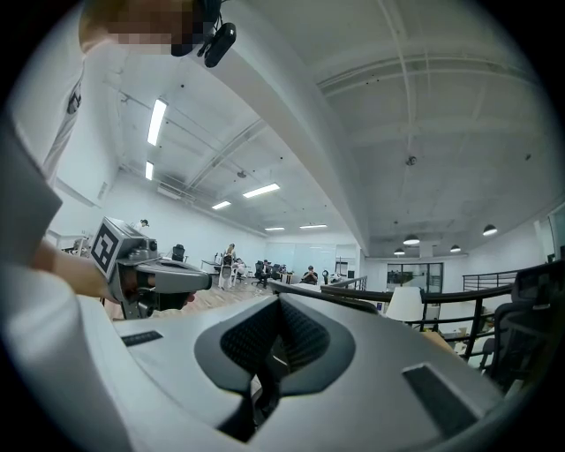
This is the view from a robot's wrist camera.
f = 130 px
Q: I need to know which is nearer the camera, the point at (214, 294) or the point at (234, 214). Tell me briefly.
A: That would be the point at (214, 294).
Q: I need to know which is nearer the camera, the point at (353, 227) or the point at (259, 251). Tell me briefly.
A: That would be the point at (353, 227).
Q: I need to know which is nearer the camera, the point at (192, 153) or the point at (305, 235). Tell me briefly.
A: That would be the point at (192, 153).
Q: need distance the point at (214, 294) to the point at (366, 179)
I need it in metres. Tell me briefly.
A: It comes to 4.91 meters.
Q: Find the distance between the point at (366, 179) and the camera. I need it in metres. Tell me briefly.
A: Roughly 2.86 meters.
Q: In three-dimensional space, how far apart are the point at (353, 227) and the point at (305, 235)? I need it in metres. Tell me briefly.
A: Looks like 2.92 meters.
